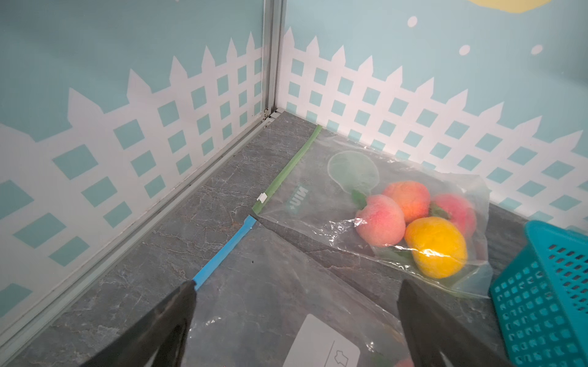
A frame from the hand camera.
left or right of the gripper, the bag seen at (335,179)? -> right
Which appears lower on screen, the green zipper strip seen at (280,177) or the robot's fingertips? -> The robot's fingertips.
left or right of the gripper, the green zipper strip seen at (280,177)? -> left
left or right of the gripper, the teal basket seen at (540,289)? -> right
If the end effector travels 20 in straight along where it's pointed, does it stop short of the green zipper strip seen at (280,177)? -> No.
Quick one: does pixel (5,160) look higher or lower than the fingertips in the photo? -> Higher.
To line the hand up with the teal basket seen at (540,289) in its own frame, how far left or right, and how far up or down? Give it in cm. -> right 25.3, then down 10.7
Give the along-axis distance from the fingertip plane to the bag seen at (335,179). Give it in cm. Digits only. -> 28.1
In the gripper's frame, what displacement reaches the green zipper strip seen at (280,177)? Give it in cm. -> left 2.8, then down 7.5, then forward 26.1
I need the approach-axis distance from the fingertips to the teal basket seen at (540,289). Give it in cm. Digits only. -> 7.9
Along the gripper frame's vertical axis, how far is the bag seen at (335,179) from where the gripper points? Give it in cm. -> down 8.8
